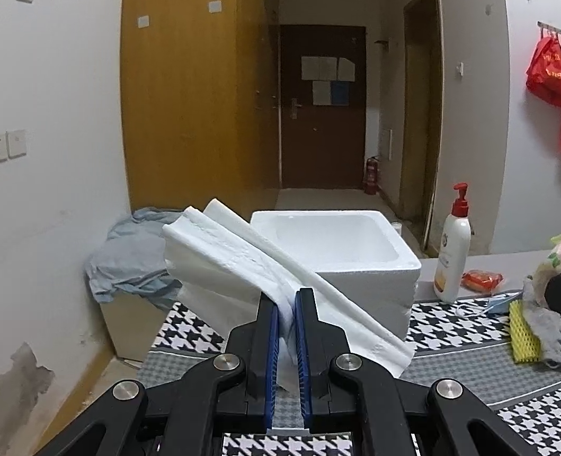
### By what amount is the houndstooth mat seen at (453, 322) deeper than the folded white tissue wad seen at (251, 264)?
Relative to the folded white tissue wad seen at (251, 264), the houndstooth mat seen at (453, 322) is further back by 0.317 metres.

### By what amount is the white pump bottle seen at (453, 253) deeper than the grey rag seen at (553, 336)?
Relative to the grey rag seen at (553, 336), the white pump bottle seen at (453, 253) is further back by 0.140 metres.

### By what amount is the spot at (39, 365) deeper than the red packet seen at (482, 281)?
Relative to the red packet seen at (482, 281), the spot at (39, 365) is further back by 0.328 metres.

### By what amount is the spot at (395, 153) deeper than the spot at (265, 119)?
Relative to the spot at (265, 119), the spot at (395, 153) is further back by 0.567 metres.

### By what amount is the spot at (422, 149) deeper than the white foam box seen at (368, 248)?
Relative to the white foam box seen at (368, 248), the spot at (422, 149) is further back by 2.313 metres.

